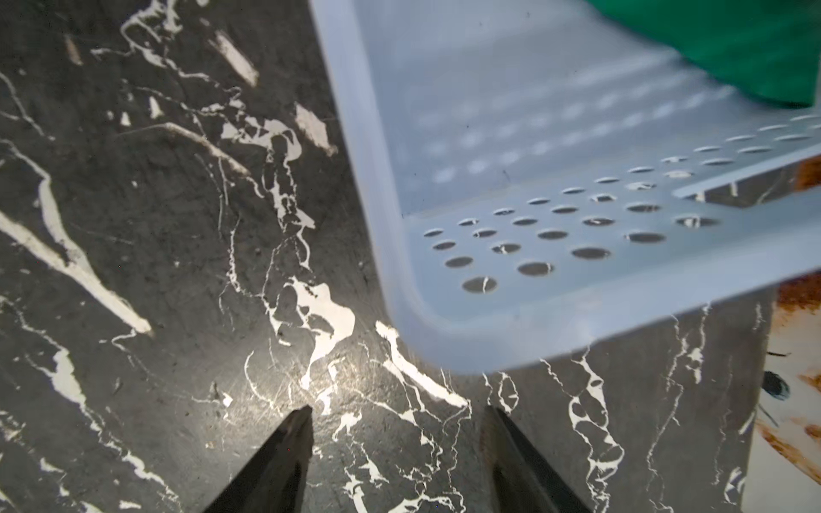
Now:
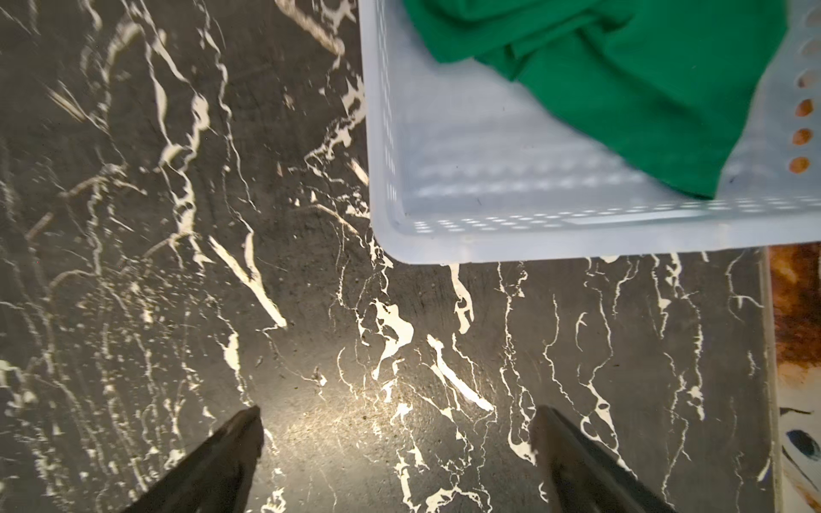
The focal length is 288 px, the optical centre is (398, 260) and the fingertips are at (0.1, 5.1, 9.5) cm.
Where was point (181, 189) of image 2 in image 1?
out of view
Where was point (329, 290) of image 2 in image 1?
[215, 270]
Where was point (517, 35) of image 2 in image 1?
out of view
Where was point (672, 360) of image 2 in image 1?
[677, 322]
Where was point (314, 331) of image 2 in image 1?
[200, 333]
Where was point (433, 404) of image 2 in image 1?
[389, 408]
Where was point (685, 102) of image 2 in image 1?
out of view
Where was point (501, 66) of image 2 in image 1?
out of view
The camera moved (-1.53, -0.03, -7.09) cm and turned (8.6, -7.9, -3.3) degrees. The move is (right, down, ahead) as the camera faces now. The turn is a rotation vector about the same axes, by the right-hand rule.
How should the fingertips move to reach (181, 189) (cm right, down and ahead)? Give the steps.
In image 1: out of view, so can't triangulate
Estimated depth ≈ 20.3 cm
Right of the camera ≈ -15.3 cm
Down from the camera ≈ -4.7 cm
Offset = (right, down, depth) - fingertips = (-15.3, -4.7, 20.3) - (0.1, 5.1, 9.5) = (-15.4, -9.8, 10.8) cm
Between the fingers? no
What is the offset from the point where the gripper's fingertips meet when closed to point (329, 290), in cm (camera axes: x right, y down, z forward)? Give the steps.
In image 1: (215, 270)
Lens distortion: small
With the camera's turn undone = (215, 270) rotated by (-8.6, 7.9, 3.3) degrees = (263, 303)
Parallax in x = 263 - 329 = -66 px
Pixels from centre = 263 - 398 = -135 px
Depth = (focal length × move right - pixels from centre × move ahead) / parallax = (288 × (-1.53) - (-135) × (-7.09)) / (-66) = (-440.64 - 957.15) / (-66) = -1397.79 / (-66) = 21.2 cm
Right of the camera = (x - centre x) × depth / focal length = (329 - 398) × 21.2 / 288 = -5.1 cm
Down from the camera = (y - centre y) × depth / focal length = (290 - 260) × 21.2 / 288 = 2.2 cm
Offset = (right, down, depth) - fingertips = (-5.1, 2.2, 21.2) - (0.1, 5.1, 9.5) = (-5.2, -2.9, 11.7) cm
Between the fingers? no
